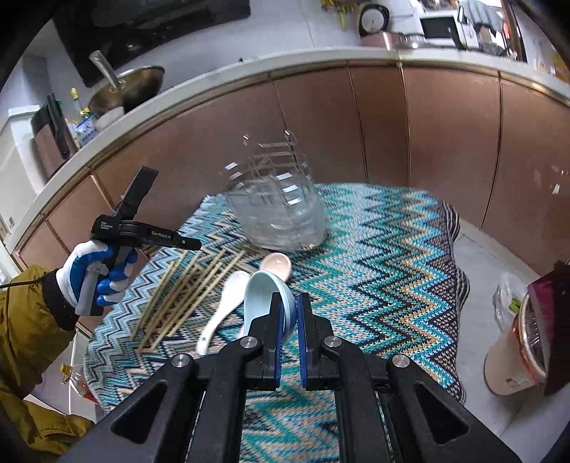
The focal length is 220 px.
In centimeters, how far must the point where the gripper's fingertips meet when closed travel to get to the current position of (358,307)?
14.7

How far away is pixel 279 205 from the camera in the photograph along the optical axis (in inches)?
11.16

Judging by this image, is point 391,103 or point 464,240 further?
point 464,240

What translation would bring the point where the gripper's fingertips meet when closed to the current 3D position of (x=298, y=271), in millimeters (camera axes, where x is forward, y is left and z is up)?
(186, -10, -5)

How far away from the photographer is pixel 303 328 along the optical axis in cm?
8.7

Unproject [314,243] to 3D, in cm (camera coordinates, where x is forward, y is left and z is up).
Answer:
(32.9, -3.6, -0.2)

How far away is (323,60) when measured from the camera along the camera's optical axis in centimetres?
51.5

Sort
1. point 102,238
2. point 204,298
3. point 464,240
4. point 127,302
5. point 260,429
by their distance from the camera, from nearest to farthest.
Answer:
point 260,429, point 102,238, point 204,298, point 127,302, point 464,240

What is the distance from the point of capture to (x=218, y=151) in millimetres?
561

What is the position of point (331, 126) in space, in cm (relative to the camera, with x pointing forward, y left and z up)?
(66.7, -14.1, 39.7)

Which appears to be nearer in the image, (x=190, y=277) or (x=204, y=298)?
(x=204, y=298)

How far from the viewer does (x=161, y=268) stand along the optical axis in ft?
1.39

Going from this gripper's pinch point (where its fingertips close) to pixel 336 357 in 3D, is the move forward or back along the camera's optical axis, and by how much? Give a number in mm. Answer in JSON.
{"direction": "back", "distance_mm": 59}

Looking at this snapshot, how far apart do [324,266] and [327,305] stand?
6.6 cm

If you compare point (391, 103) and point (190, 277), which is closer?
point (190, 277)

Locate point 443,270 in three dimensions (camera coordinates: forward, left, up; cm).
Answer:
(23.8, -20.3, -3.6)

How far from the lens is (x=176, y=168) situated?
20.75 inches

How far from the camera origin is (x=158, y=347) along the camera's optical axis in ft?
0.88

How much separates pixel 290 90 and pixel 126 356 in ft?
2.50

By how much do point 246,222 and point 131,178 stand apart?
0.42 metres

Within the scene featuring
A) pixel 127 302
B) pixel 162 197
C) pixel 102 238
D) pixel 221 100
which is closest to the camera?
pixel 102 238

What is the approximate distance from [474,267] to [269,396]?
3.060ft

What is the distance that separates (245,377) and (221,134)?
0.61 metres

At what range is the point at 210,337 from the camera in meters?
0.26

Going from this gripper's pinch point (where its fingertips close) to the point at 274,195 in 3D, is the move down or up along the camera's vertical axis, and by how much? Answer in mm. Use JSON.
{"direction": "up", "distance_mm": 97}

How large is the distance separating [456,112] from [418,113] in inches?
7.90

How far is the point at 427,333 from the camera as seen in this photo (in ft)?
0.63
